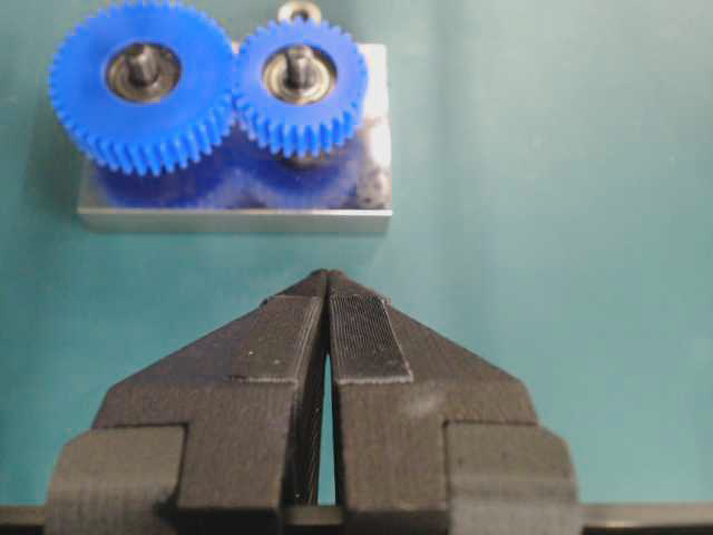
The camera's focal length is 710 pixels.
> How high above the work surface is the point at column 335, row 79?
about 64 millimeters
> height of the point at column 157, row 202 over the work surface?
about 20 millimeters
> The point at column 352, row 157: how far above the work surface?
about 20 millimeters
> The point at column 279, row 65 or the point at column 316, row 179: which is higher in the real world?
the point at column 279, row 65
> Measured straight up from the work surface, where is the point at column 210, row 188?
about 20 millimeters
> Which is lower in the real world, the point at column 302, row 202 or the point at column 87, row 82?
the point at column 302, row 202
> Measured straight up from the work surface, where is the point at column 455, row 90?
about 0 millimeters
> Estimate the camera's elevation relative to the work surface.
about 322 millimeters
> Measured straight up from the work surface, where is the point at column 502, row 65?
about 0 millimeters
